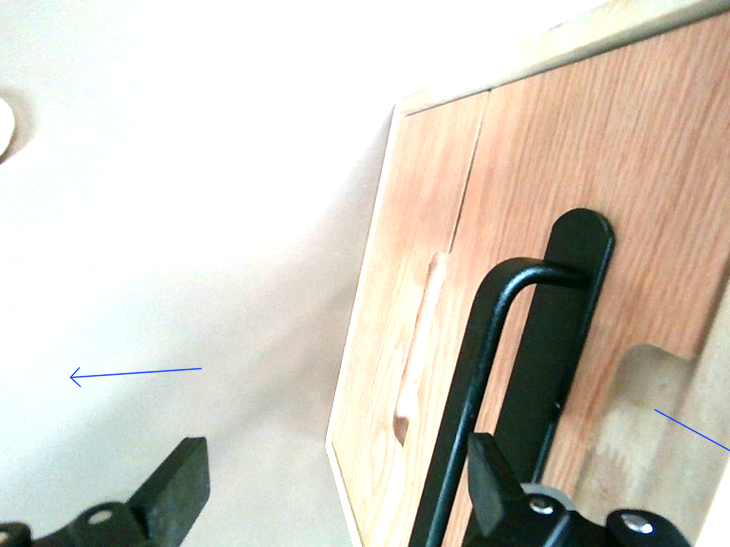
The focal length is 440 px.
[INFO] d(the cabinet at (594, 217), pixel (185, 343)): 335 mm
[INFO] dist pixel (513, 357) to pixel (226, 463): 334 mm
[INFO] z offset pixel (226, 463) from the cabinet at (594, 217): 262 mm
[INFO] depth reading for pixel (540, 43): 193 mm
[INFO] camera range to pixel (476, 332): 150 mm
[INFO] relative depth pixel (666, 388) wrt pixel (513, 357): -54 mm
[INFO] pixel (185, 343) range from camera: 377 mm
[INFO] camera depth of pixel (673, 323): 123 mm
